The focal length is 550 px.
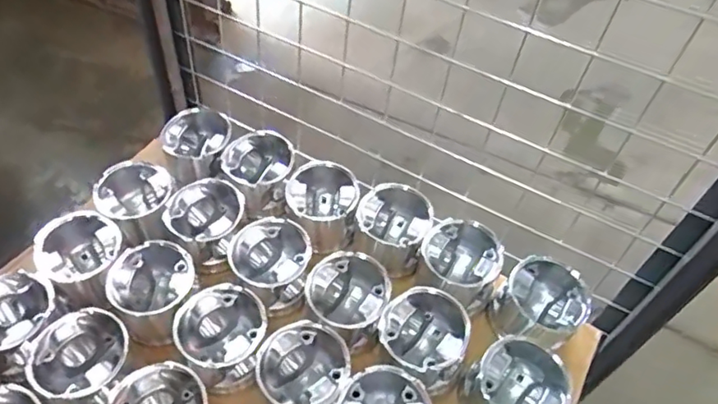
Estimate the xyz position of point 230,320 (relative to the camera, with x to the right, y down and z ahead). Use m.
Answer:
(-0.145, 0.134, 0.621)

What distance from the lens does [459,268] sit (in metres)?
0.693

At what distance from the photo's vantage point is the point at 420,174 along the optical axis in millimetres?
688

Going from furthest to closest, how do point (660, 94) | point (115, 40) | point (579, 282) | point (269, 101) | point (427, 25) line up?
point (115, 40)
point (269, 101)
point (579, 282)
point (427, 25)
point (660, 94)

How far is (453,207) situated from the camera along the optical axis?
0.696 metres

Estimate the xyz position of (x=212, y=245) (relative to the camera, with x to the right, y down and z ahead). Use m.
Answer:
(-0.177, 0.053, 0.663)

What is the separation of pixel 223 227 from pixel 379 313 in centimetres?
21.9

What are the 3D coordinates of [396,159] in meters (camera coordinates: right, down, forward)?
(0.047, -0.053, 0.697)

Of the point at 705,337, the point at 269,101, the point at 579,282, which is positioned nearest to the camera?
the point at 579,282

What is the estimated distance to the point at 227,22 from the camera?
68.5cm

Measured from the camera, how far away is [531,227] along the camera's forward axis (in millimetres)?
652

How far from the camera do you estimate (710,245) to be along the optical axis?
0.551m

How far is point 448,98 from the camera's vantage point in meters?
0.594

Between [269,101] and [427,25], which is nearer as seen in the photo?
[427,25]

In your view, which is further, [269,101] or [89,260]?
[269,101]

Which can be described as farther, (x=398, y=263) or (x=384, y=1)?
(x=398, y=263)

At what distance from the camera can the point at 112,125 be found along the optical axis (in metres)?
1.357

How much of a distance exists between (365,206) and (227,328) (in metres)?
0.221

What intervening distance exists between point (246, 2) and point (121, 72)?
0.944 m

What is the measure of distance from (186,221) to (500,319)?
0.404 meters

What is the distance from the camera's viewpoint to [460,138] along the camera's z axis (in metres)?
0.625

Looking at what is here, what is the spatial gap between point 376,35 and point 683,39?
0.925 ft

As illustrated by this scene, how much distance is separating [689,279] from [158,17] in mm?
707
